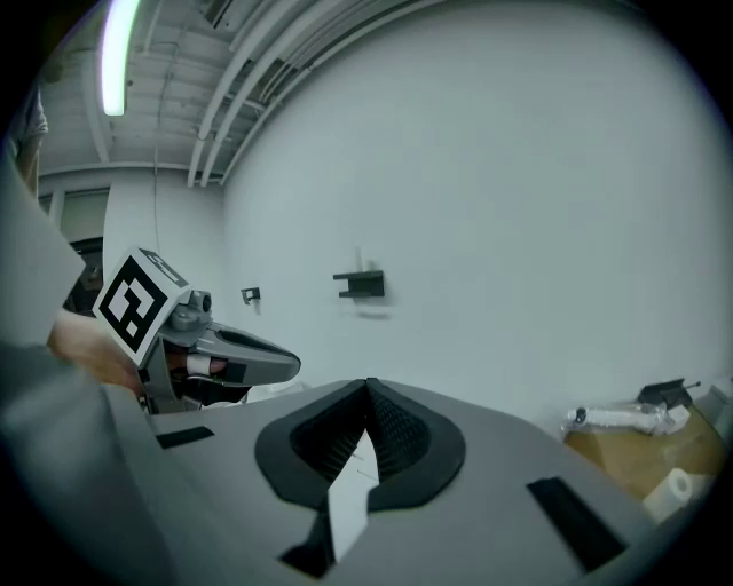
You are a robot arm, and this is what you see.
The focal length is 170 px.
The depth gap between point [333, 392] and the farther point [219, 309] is 166.7 centimeters.
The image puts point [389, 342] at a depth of 64.8 centimeters.
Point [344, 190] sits 65.5 centimeters from the camera.
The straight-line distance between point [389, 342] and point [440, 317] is 21.8 centimeters.
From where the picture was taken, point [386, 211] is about 57.3 centimeters away.
